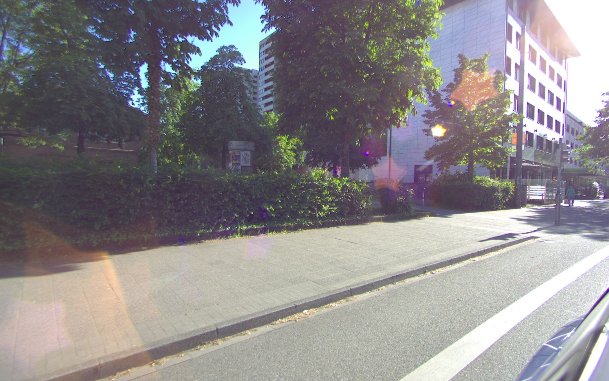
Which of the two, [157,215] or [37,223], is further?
[157,215]

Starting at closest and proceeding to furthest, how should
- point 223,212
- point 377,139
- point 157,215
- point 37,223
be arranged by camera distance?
point 37,223 → point 157,215 → point 223,212 → point 377,139

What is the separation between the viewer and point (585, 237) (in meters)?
9.54

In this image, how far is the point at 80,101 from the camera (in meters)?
14.1

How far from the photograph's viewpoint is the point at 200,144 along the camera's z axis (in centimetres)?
1880

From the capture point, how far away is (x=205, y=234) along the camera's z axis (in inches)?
282

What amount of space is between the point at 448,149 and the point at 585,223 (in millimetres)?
8333

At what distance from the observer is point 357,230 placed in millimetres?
8958

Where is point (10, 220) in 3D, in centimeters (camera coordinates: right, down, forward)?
(-479, 54, 520)

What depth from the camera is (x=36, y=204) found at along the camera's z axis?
5.33 m

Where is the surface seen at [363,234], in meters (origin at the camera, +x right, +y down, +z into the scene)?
(1.66, 1.22, 8.35)

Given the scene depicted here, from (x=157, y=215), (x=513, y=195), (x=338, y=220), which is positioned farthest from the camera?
(x=513, y=195)

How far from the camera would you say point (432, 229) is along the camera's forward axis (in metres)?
9.59

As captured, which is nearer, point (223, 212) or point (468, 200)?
point (223, 212)

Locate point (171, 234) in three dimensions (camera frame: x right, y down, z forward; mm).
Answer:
(-2734, 968, 6666)

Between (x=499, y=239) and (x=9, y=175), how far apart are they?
1063cm

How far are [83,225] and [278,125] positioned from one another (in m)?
9.94

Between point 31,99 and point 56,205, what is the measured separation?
1399cm

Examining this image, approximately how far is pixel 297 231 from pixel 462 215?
9471 mm

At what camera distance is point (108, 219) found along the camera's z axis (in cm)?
611

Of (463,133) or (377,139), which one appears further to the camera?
(377,139)

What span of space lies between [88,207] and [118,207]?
0.50m

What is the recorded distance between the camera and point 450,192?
18.5m
